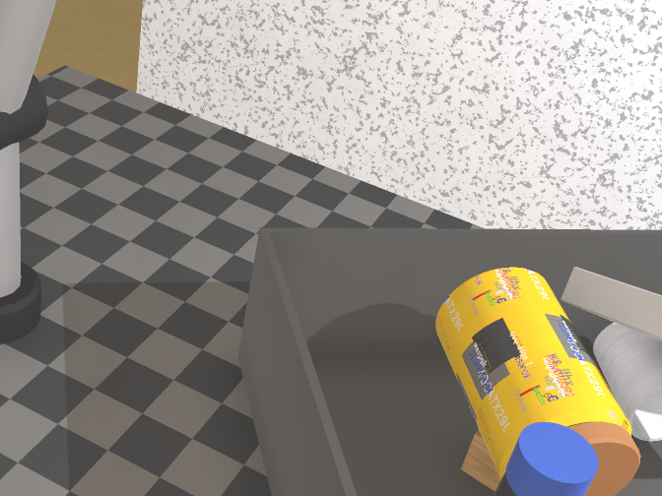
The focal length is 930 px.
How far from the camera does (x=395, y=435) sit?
661mm

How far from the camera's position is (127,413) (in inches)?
24.94

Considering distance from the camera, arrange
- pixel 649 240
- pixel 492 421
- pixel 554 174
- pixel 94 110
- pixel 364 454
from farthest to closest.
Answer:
pixel 554 174 > pixel 94 110 > pixel 649 240 > pixel 364 454 > pixel 492 421

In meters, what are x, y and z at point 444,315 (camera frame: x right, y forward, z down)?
(0.077, 0.634, 0.046)

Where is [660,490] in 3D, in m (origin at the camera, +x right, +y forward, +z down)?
(0.231, 0.666, 0.171)

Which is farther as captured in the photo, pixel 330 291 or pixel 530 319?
pixel 330 291

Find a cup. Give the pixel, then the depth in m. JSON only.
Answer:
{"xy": [645, 373], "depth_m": 0.681}

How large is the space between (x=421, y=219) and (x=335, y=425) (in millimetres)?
303

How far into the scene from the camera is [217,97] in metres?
1.182

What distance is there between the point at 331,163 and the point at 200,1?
254 mm

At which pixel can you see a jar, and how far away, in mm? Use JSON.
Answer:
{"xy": [531, 371], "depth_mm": 565}

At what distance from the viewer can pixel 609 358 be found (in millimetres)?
716

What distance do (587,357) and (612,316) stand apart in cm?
3.5

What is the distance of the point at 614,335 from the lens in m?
0.722

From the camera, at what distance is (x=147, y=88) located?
1.220m

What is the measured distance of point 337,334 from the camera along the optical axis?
2.307 ft

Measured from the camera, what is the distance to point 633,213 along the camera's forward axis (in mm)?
1028

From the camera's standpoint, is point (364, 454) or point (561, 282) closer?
point (364, 454)

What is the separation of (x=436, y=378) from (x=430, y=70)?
444 mm
